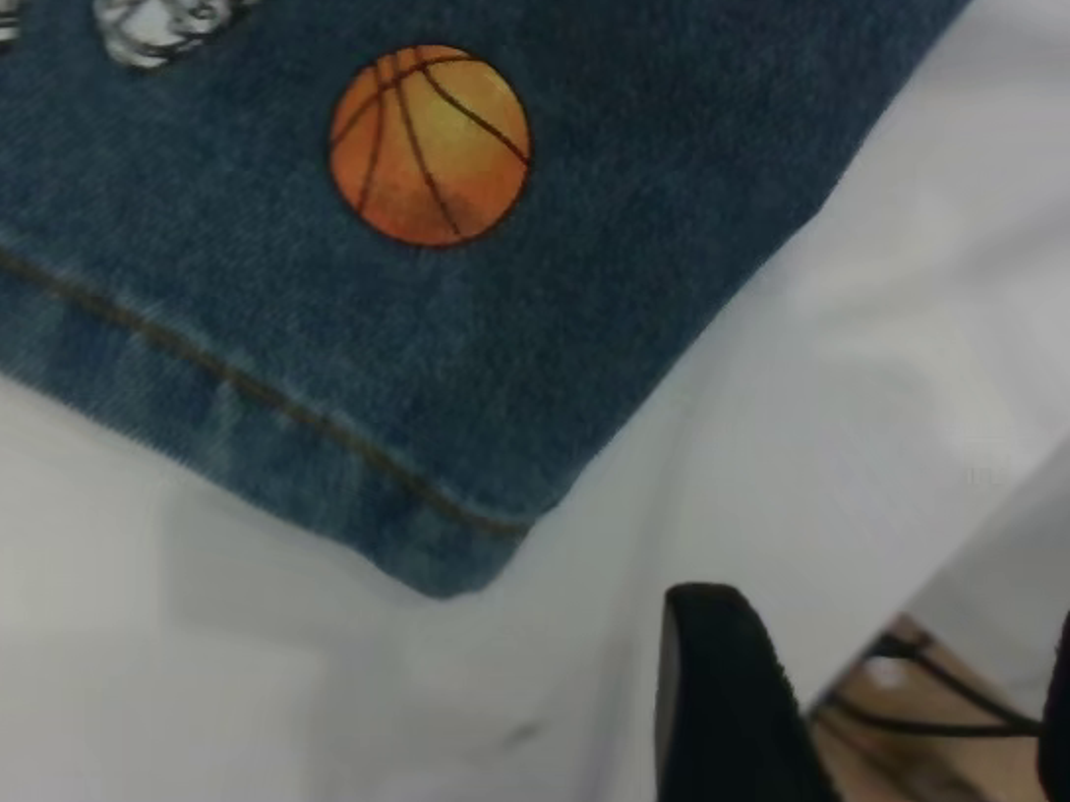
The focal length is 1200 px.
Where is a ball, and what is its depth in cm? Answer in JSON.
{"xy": [429, 140], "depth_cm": 17.2}
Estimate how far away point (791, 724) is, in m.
0.096
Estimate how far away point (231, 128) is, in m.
0.171
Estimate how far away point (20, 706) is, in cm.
20.1
